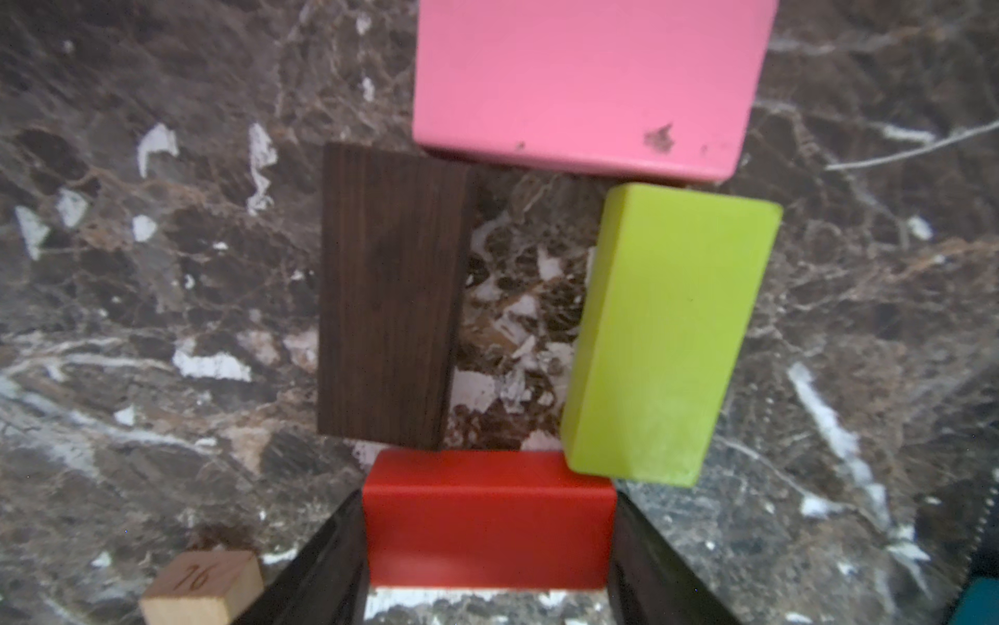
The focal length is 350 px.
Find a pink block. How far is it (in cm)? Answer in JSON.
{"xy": [615, 87], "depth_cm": 6.2}
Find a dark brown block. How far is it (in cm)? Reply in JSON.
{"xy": [397, 200], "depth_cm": 6.7}
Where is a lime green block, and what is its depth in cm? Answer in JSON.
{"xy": [684, 246], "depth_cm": 6.8}
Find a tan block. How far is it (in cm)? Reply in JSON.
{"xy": [206, 587], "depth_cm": 9.8}
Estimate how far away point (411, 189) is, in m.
0.067
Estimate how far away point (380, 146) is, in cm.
7.9
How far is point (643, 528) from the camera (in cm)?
7.9
